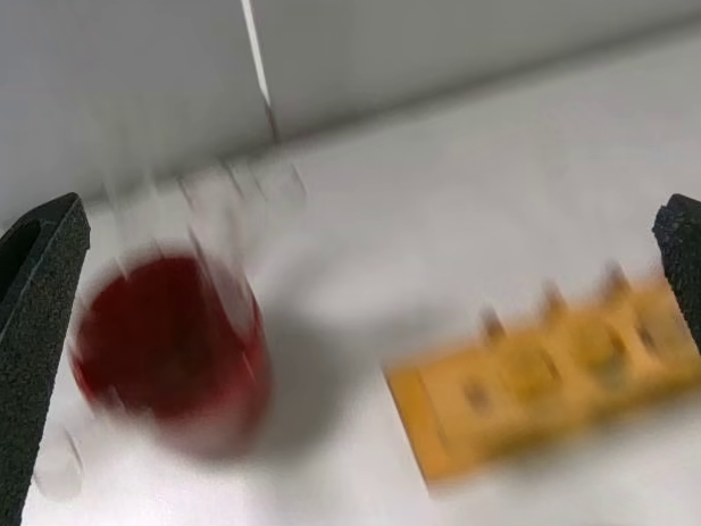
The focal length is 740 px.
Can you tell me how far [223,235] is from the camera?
430 millimetres

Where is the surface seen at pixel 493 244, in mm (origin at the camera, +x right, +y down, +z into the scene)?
(81, -11, 421)

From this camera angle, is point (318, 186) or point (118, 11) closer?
point (118, 11)

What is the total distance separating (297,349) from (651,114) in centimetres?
26.1

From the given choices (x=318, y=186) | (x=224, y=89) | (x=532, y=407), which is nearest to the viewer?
(x=532, y=407)

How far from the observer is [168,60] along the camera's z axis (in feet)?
1.230

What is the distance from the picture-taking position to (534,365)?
0.298m

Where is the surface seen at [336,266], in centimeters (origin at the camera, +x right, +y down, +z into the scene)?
(-0.8, 0.2, 42.0)

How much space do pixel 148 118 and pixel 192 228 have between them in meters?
0.069

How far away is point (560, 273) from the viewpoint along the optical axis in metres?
0.411

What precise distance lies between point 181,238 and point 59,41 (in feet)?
0.438

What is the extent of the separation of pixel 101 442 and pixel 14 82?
0.191 meters

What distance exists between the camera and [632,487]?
0.364 m

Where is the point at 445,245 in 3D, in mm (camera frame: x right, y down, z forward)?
(54, -10, 422)

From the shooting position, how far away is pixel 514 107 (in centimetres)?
46.2

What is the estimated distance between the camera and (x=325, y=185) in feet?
1.450

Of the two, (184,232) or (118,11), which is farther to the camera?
(184,232)

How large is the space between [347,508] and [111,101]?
244 millimetres

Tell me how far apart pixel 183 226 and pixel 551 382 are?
0.774 ft

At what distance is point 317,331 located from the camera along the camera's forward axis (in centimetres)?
40.3

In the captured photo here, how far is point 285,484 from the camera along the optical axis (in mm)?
370

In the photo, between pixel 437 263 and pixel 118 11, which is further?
pixel 437 263

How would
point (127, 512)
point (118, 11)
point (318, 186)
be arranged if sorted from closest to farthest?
point (118, 11)
point (127, 512)
point (318, 186)
